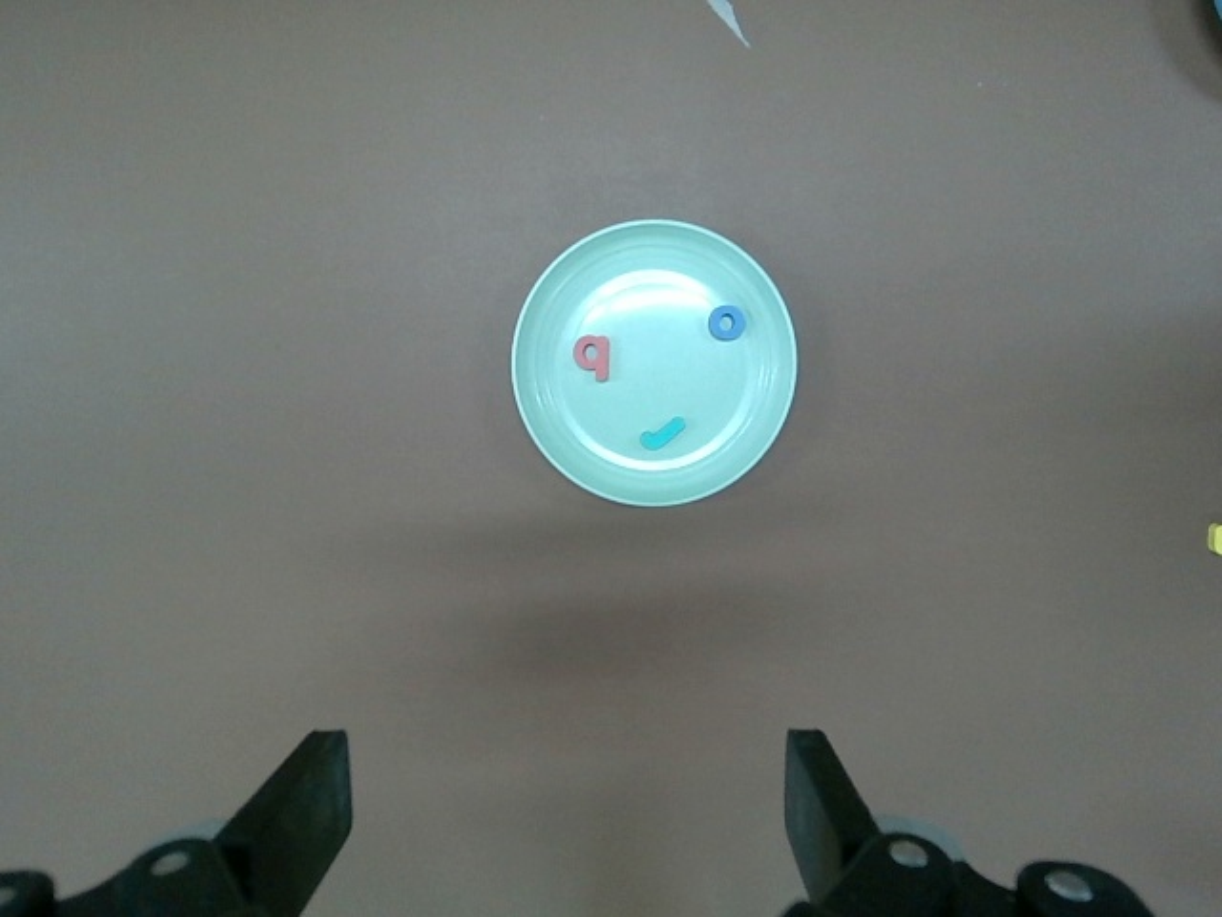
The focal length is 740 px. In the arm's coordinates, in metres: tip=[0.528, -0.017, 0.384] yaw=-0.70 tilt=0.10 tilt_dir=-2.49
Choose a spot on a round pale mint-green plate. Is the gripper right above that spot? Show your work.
Round pale mint-green plate: at (554, 411)
Going straight down, the gripper lands at: (614, 455)
Offset right in the image: about -0.043 m
Offset up in the image: about 0.033 m
Image right, in the arm's axes = (cos(yaw), sin(yaw)) = (cos(-0.70), sin(-0.70)) = (0.765, -0.644)
Image up, in the arm's axes = (-sin(yaw), cos(yaw)) = (0.644, 0.765)
Move = offset right * image right + offset up * image up = -0.043 * (0.765, -0.644) + 0.033 * (0.644, 0.765) = (-0.012, 0.053) m
New position = tip + move = (0.528, -0.017) + (-0.012, 0.053) = (0.516, 0.036) m
Distance to move = sqrt((-0.012)^2 + 0.053^2) = 0.054 m
Lined up (within 0.02 m)? 0.054 >= 0.02, so no
